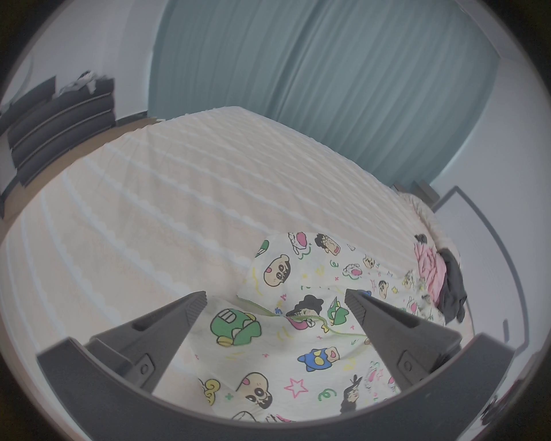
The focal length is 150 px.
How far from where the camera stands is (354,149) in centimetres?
114.5

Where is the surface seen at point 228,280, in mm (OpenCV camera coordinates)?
(-62, 81, 187)

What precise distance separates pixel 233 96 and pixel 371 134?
1236 millimetres

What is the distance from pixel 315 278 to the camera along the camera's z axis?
9.34 inches

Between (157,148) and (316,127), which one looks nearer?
(157,148)

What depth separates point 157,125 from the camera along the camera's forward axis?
38.9cm

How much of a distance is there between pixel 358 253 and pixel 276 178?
28.0cm

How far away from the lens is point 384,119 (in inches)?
35.58

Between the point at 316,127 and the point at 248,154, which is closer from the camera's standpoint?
the point at 248,154

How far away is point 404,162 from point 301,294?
1.716 meters

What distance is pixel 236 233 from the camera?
9.46 inches

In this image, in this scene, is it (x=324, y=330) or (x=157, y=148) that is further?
(x=157, y=148)

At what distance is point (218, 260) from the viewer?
0.655 feet

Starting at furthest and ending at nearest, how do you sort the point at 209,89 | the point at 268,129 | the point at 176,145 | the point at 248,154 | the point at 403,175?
the point at 403,175 > the point at 209,89 > the point at 268,129 > the point at 248,154 > the point at 176,145

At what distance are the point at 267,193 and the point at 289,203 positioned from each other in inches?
2.19

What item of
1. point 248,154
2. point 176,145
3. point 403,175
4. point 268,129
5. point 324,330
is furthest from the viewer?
point 403,175

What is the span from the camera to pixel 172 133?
1.241 ft

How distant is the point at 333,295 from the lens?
0.220 meters

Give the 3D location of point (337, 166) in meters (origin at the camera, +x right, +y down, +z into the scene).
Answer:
(0.326, -0.280, 0.713)

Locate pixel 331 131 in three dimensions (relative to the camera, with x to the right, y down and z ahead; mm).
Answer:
(480, -750, 1105)

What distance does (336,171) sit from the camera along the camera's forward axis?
0.642 metres

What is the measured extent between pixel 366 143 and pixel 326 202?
3.661 ft

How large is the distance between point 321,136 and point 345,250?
3.917 feet
